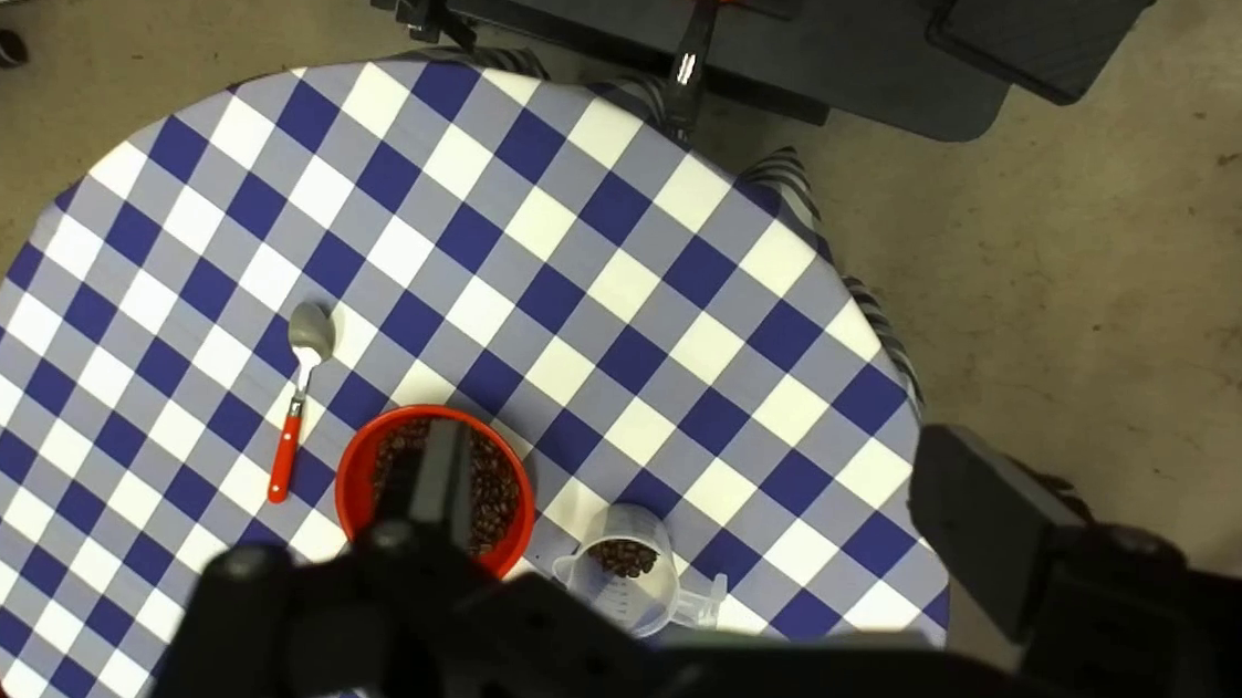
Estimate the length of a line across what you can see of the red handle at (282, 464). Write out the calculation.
Physical span ≈ 9.6 cm
Edge pixels: (274, 503), (298, 399)
Apparent span = √((298 − 274)² + (503 − 399)²) = 107 px
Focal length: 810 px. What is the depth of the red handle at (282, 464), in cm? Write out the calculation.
Distance = focal length × physical span / apparent span = 810 × 9.6 / 107 = 72.7 cm
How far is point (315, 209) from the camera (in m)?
0.658
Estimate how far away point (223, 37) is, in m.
1.432
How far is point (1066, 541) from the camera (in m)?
0.121
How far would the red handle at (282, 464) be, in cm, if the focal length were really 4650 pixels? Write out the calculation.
Distance = focal length × physical span / apparent span = 4650 × 9.6 / 107 = 417.2 cm
